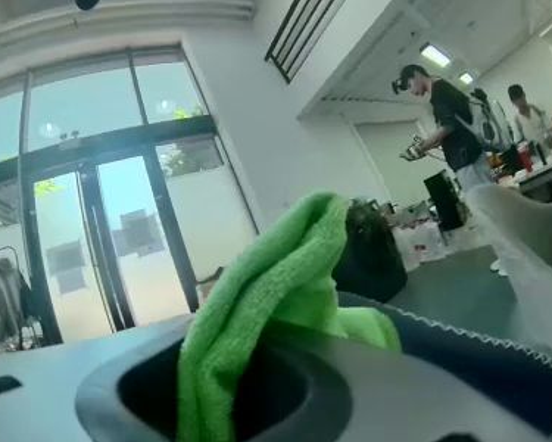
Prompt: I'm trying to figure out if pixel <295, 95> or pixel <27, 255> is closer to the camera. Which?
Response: pixel <27, 255>

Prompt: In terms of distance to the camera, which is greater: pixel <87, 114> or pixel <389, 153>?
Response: pixel <389, 153>

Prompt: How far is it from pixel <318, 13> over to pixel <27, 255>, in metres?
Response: 4.37 m

